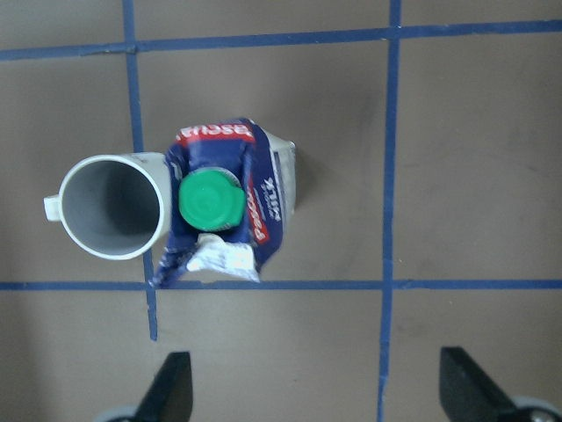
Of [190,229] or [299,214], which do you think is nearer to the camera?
[190,229]

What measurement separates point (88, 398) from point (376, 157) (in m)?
0.41

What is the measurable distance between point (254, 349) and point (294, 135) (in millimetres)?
227

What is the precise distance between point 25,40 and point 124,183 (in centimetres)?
16.4

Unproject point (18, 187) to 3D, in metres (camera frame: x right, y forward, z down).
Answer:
(-0.272, 0.418, -0.024)

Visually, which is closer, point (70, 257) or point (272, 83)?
point (272, 83)

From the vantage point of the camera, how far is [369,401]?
436mm

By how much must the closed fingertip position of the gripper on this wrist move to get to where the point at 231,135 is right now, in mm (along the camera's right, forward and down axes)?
(-40, 61, -98)

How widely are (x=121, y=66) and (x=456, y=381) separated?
0.38 metres

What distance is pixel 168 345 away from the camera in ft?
1.45

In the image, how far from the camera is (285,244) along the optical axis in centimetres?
40.8

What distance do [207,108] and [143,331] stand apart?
246 millimetres

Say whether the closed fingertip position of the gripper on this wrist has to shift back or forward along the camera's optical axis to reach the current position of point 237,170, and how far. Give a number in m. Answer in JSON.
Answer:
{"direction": "forward", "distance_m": 0.056}

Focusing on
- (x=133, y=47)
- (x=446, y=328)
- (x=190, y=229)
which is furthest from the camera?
(x=446, y=328)

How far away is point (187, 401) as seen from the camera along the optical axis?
5.48 inches

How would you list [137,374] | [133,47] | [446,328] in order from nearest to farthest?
[133,47] < [446,328] < [137,374]

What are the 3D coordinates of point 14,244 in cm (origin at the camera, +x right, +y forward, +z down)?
(-28.5, 43.2, 3.6)

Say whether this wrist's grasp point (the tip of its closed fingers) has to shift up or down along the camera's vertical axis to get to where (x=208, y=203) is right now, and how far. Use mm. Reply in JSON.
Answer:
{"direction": "up", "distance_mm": 61}

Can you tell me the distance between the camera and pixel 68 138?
404mm

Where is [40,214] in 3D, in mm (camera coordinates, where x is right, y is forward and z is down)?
(-251, 423, 4)

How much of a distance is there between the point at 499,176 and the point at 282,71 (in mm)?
223

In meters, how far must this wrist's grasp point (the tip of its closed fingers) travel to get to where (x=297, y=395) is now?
0.32

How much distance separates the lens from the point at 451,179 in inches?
15.09

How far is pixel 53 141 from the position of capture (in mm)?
406

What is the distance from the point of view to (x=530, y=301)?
1.316ft

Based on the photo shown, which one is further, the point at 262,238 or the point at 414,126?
the point at 414,126

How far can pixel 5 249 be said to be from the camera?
0.43 m
